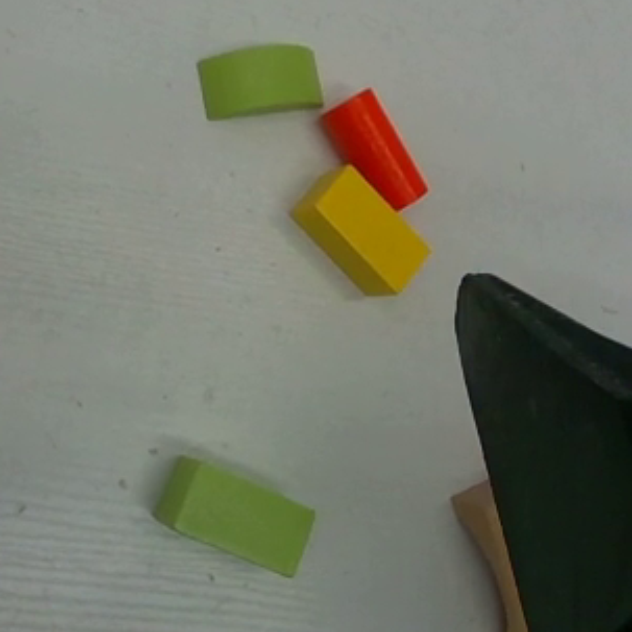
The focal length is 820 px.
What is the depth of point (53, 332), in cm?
29.5
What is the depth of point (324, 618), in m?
0.315
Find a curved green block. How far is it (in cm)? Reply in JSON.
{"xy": [259, 80], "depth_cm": 32.6}
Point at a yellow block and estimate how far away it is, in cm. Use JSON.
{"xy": [361, 228], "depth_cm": 32.1}
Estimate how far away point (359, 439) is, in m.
0.332
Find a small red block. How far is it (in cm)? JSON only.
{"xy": [374, 149], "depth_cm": 33.3}
